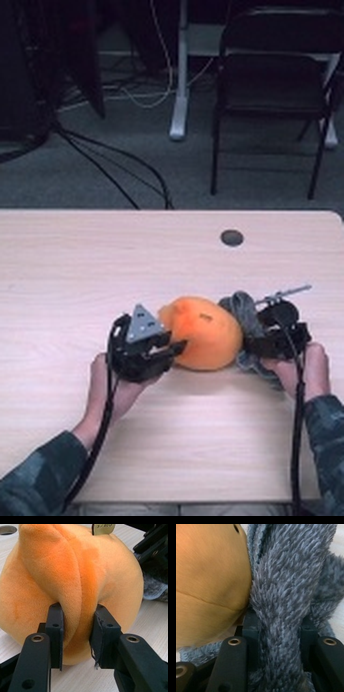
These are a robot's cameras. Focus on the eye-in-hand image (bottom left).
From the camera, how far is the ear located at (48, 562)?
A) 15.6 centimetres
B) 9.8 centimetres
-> B
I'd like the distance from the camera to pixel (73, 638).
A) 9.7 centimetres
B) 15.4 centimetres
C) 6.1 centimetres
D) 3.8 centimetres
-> A
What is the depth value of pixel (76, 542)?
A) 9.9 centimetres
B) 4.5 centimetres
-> A
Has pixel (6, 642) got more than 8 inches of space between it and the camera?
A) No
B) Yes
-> A
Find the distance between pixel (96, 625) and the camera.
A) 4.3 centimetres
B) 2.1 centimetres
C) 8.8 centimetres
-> C
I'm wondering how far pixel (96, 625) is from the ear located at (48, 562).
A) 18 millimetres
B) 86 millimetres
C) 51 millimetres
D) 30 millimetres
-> C
